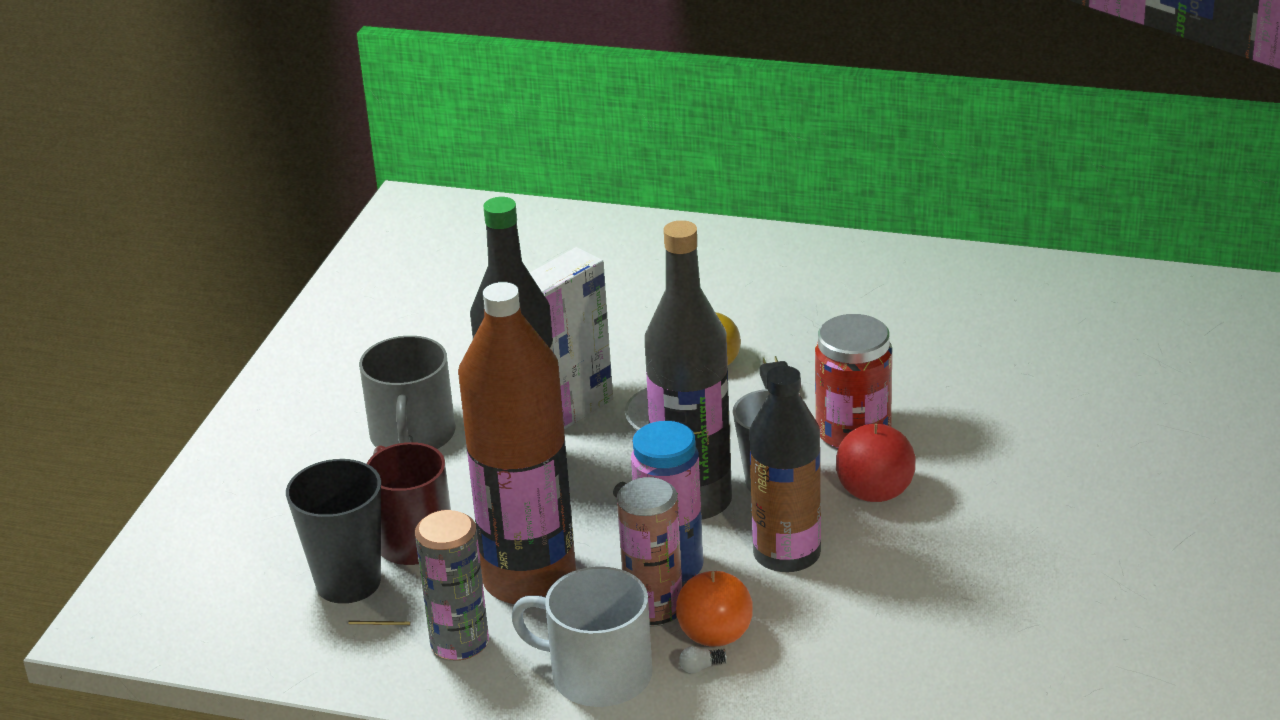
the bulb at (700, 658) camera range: 1.96 m
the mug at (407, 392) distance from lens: 2.22 m
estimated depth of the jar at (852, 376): 2.17 m
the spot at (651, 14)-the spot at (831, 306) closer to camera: The spot at (831, 306)
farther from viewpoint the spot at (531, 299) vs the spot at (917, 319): The spot at (917, 319)
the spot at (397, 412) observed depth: 2.20 m
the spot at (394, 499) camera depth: 2.07 m
